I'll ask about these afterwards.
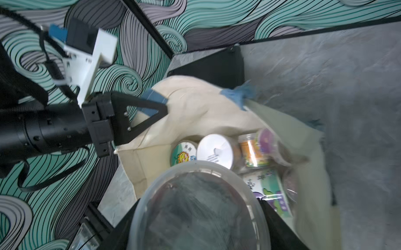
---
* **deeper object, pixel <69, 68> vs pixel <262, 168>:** pixel <262, 168>
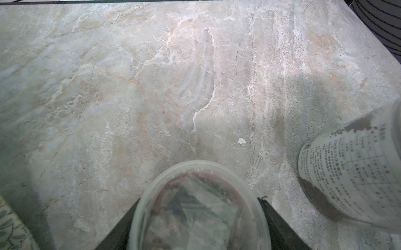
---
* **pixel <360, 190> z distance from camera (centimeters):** 10
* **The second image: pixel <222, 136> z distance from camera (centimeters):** 17
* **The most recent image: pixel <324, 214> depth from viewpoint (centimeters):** 14
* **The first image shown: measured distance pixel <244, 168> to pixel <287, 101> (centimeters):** 22
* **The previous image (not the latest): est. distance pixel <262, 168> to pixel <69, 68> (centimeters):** 31
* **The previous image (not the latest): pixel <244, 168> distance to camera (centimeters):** 28
